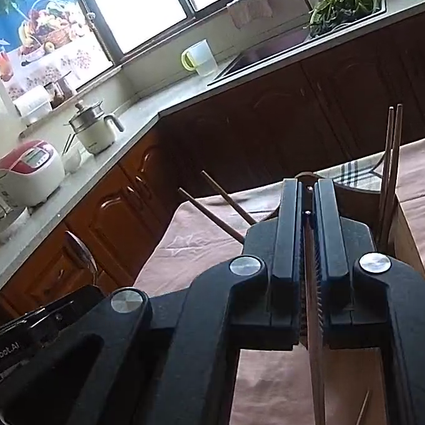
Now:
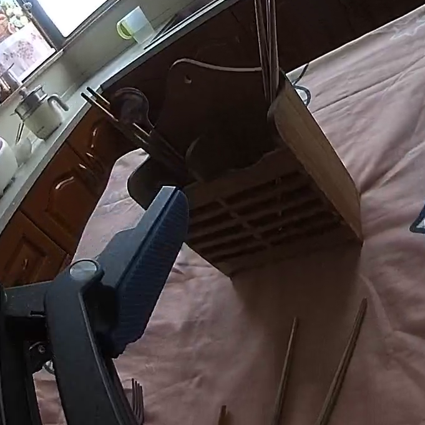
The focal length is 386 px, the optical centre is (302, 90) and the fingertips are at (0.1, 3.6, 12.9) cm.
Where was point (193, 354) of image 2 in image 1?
[267, 409]
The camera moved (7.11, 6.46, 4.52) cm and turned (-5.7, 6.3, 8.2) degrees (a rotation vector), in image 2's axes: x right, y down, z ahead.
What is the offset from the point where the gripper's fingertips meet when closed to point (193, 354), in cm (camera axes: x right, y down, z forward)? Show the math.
Same point in image 1: (267, 409)
Lens distortion: too large to triangulate
Estimated depth ~ 26.8 cm
Right of the camera ~ -9.5 cm
Down from the camera ~ 23.1 cm
Offset = (right, down, depth) - fingertips = (-9.5, 23.1, 26.8) - (0.1, 3.6, 12.9) = (-9.6, 19.5, 13.9) cm
Between the fingers? no
